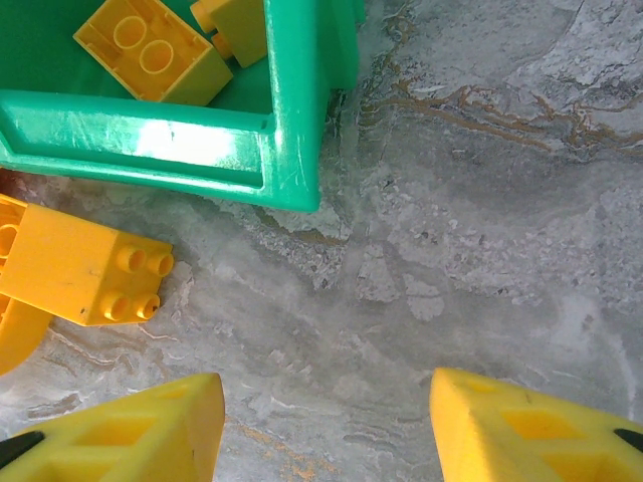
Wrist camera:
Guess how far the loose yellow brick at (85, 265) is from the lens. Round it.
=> about 12 centimeters
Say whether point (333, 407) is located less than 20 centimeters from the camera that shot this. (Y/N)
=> Y
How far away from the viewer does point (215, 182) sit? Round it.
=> about 12 centimeters
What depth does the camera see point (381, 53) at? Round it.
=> about 15 centimeters
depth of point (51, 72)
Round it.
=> about 14 centimeters
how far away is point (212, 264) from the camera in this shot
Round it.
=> about 15 centimeters
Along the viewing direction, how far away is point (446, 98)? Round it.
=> about 14 centimeters
